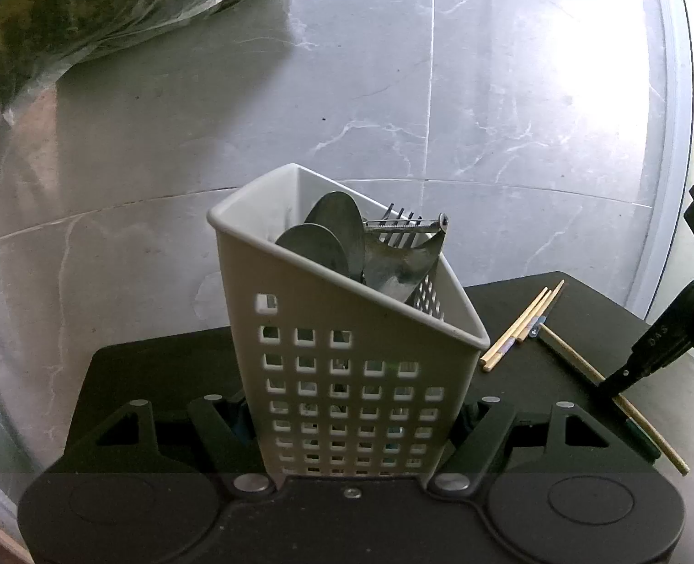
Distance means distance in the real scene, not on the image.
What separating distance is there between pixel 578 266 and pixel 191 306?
0.61 meters

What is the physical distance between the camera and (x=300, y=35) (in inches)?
8.89

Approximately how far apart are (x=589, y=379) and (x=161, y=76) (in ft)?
1.49

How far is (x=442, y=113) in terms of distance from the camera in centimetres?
30.5

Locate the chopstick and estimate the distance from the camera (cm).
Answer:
(572, 352), 27.7 cm

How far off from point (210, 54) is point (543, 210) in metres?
0.45

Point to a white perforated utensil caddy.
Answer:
(348, 375)

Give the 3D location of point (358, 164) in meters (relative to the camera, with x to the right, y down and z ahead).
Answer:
(0.010, -0.108, 0.298)

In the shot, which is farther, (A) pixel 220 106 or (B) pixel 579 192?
(B) pixel 579 192

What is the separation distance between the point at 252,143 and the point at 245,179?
0.104 feet

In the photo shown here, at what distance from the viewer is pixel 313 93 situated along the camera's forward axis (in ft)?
0.83

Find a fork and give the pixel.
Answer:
(408, 239)

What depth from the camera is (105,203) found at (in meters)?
0.22

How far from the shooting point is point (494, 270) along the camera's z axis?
42.8 centimetres

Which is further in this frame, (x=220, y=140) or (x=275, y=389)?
(x=220, y=140)

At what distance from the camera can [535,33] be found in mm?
295

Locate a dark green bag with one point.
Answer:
(74,27)

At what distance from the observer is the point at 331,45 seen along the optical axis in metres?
0.24

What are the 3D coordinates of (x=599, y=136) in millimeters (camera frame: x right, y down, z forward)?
(417, -247, 405)

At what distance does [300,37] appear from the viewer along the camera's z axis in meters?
0.23

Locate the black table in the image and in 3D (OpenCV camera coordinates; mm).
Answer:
(577,306), at (311, 30, 378)

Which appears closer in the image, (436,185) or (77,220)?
(77,220)
